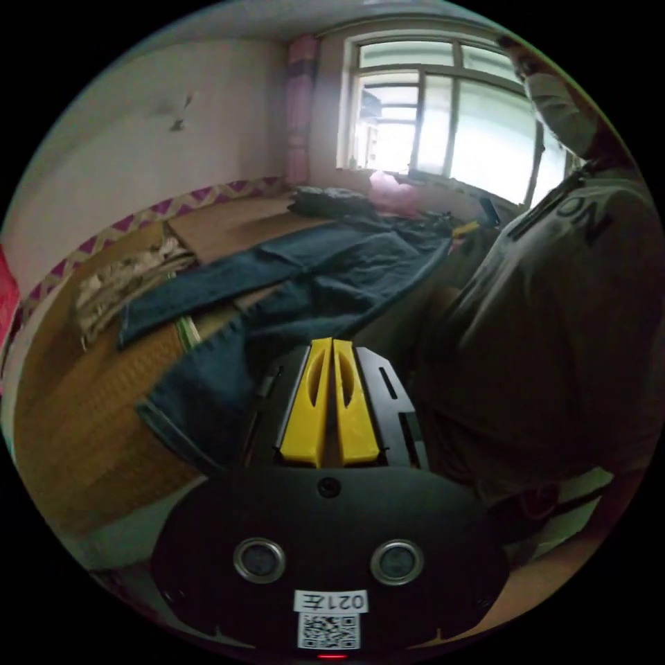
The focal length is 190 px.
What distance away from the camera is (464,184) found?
112.3 centimetres

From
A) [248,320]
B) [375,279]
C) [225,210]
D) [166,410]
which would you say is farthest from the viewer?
[225,210]

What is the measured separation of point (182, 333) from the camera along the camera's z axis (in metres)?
0.291

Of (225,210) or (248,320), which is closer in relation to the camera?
(248,320)

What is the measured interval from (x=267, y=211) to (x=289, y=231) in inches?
21.34

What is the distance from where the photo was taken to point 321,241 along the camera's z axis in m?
0.635

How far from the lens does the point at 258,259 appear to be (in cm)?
51.5

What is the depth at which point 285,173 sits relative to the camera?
177.5 centimetres

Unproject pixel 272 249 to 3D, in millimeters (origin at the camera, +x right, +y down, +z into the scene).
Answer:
(-197, -272, 551)

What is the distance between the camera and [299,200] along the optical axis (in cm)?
95.1

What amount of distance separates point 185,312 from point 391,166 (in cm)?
210.4

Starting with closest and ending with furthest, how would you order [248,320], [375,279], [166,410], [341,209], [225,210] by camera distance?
[166,410] → [248,320] → [375,279] → [341,209] → [225,210]

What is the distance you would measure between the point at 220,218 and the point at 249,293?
1025 millimetres

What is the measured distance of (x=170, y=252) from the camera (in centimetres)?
47.9

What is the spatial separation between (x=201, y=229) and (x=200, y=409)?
41.49 inches

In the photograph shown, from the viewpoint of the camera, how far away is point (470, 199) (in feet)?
3.803

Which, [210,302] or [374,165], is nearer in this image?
[210,302]

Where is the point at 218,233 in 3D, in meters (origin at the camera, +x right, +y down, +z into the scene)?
(-0.540, -0.477, 0.729)

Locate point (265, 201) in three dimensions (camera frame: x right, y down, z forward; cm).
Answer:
(-60.4, -116.0, 137.4)

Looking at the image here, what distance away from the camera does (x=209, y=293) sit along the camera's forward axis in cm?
38.3

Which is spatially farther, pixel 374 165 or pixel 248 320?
pixel 374 165

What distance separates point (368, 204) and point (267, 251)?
692mm

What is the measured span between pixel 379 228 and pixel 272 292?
633 millimetres
